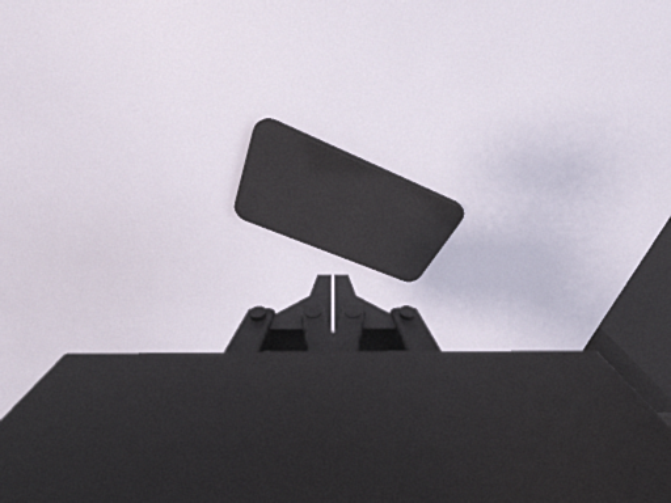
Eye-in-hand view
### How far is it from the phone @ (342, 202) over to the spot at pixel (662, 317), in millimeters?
1461 mm

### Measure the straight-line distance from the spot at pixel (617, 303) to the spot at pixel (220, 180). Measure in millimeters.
1357 mm

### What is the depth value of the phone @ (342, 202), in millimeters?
193 mm

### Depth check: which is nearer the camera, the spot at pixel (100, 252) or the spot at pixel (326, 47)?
the spot at pixel (326, 47)

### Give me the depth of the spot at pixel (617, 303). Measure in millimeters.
1004 mm

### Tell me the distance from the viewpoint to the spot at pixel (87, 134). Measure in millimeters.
185 mm

